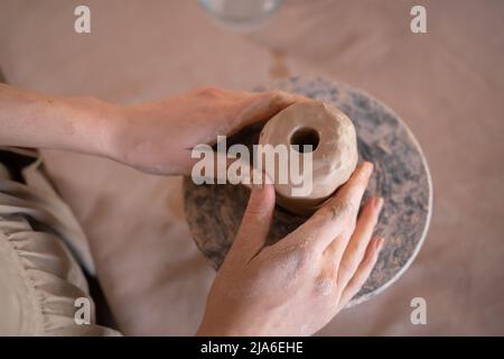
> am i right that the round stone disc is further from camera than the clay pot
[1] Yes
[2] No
1
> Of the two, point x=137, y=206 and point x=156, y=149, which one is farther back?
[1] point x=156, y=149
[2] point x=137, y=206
2
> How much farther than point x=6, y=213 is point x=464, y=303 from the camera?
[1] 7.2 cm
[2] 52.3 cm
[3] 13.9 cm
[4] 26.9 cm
3
